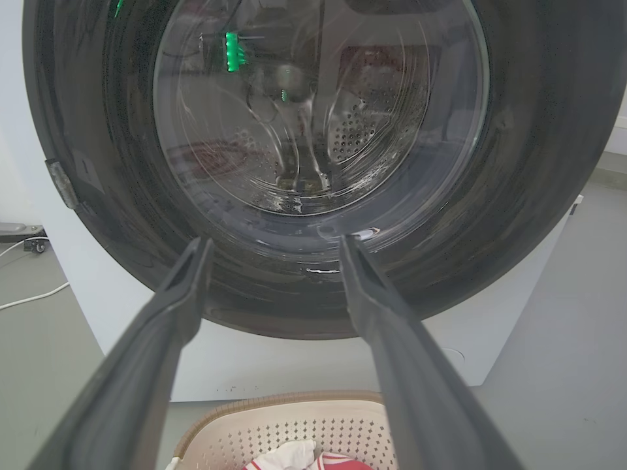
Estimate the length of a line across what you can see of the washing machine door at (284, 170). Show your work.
Real size ≈ 47.8 cm
Edge pixels: (53, 170), (592, 170)
Apparent size = 592 - 53 = 539 px
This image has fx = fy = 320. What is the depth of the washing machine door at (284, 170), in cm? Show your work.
Depth = focal length · real size / apparent size = 320 · 47.8 / 539 = 28.4 cm
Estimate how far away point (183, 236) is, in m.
0.34
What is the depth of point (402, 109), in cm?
33.0
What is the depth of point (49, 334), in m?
0.71
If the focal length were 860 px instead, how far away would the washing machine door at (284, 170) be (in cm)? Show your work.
Depth = focal length · real size / apparent size = 860 · 47.8 / 539 = 76.3 cm
